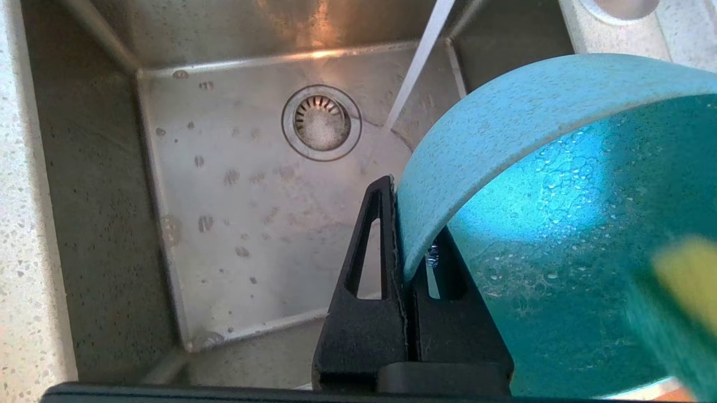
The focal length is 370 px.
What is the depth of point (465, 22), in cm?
53.1
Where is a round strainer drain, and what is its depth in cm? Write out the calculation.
Location: (322, 116)
Edge pixels: (282, 122), (361, 122)
Size in the image = 361 - 282 = 79 px
True size: about 11.2 cm
Depth = focal length * true size / size in the image = 370 * 11.2 / 79 = 52.5 cm
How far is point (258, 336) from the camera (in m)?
0.459
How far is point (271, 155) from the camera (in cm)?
49.9
